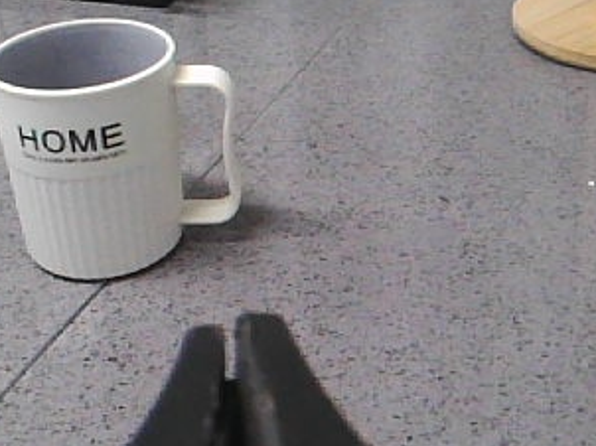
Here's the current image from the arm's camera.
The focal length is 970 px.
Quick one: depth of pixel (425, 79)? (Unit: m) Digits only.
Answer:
0.603
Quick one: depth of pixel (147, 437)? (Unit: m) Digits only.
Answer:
0.088
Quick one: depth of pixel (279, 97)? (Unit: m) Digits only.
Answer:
0.589
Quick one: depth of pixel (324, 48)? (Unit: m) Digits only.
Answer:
0.650
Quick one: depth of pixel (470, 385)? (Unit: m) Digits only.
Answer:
0.382
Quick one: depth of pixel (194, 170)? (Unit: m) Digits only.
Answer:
0.516
